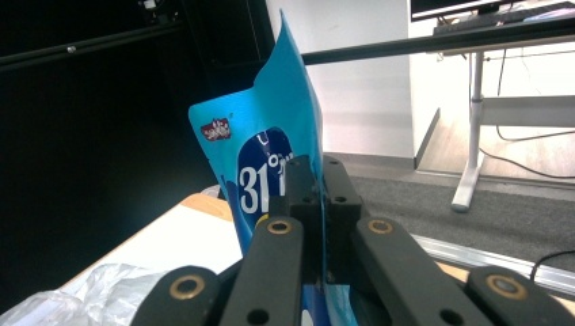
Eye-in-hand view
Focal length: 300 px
How much larger is the depth of point (423,79) than that of the pouch near (271,169)?
(1) 246 cm
(2) 92 cm
(3) 150 cm
(4) 56 cm
(3)
How far would I have to move to get from the pouch near (271,169) to point (170,64) in a straight line?
(1) 140 cm
(2) 295 cm
(3) 623 cm
(1)
Identify whichever of point (364,91) and point (128,224) lies farther from the camera.
(1) point (364,91)
(2) point (128,224)
(1)
Find the depth of point (170,64).
(1) 137 cm
(2) 77 cm
(1)
What's the camera-distance offset of point (355,139) beyond point (105,91)?
(1) 12 cm
(2) 59 cm
(3) 6 cm
(4) 27 cm
(2)
